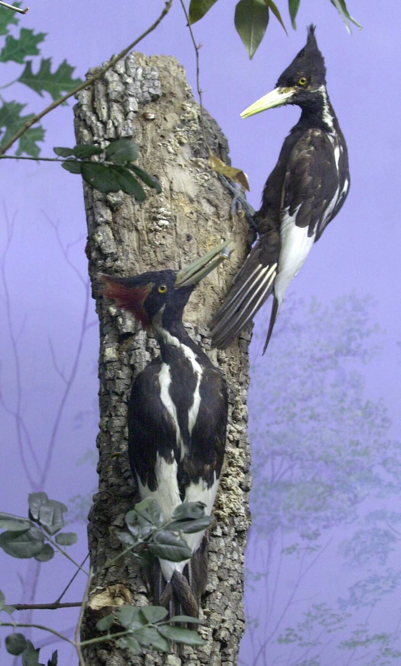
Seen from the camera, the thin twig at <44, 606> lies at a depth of 1.5 m.
